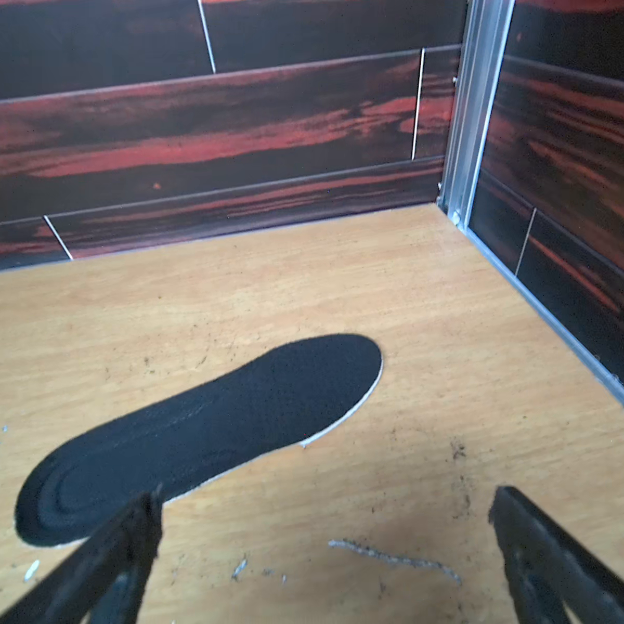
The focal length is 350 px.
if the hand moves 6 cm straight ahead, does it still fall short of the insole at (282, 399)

yes

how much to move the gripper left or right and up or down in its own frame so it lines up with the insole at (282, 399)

left 2.4 cm; down 6.7 cm

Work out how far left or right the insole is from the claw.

left 2.4 cm

